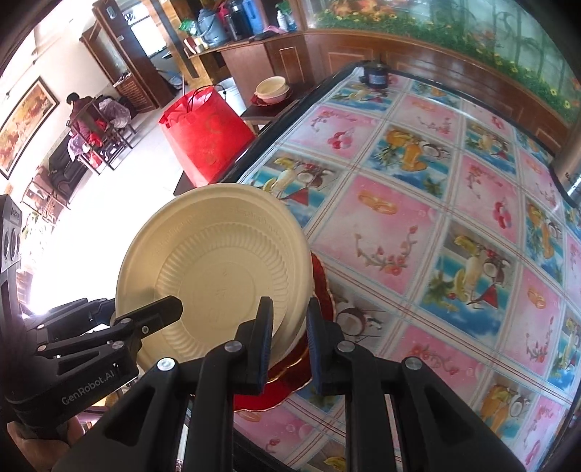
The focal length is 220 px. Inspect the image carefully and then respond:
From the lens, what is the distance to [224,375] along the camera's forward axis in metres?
0.061

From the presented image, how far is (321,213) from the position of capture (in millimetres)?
279

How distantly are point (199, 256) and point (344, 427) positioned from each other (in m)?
0.218

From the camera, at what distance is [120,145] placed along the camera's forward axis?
2.212 metres

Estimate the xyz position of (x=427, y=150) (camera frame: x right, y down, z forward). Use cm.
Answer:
(22.3, -15.3, 28.3)

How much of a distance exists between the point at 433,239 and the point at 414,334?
115mm

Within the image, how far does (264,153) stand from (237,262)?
0.809ft

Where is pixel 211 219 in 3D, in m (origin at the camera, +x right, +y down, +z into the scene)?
(-0.061, -0.021, 0.170)

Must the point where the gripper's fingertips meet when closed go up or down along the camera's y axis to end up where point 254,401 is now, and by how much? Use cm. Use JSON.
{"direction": "down", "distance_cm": 10.1}

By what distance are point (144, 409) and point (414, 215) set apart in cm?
30.0

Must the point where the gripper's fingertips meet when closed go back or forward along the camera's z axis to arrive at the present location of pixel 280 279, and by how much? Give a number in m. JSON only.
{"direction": "forward", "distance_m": 0.023}

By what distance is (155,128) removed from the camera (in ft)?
7.234

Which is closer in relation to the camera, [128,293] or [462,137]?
[128,293]

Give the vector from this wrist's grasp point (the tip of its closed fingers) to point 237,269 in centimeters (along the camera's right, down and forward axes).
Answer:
(-4.1, -1.8, 4.1)

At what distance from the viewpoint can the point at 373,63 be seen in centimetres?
34.6

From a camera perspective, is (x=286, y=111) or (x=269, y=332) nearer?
(x=269, y=332)

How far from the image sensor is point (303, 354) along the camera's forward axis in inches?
6.69

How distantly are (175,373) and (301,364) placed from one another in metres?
0.139

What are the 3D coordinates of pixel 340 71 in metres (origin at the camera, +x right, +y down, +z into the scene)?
(0.134, -0.449, 0.438)

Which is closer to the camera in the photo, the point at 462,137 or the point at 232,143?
the point at 462,137

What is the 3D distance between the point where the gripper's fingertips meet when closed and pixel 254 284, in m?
0.045

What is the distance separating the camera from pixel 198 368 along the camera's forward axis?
0.224 ft

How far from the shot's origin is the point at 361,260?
0.793 feet

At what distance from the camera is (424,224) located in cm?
23.8

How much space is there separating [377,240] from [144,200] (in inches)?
74.68

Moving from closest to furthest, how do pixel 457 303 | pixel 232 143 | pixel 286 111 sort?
pixel 457 303, pixel 286 111, pixel 232 143

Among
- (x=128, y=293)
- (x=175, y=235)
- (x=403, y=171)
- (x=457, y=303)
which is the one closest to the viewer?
(x=128, y=293)
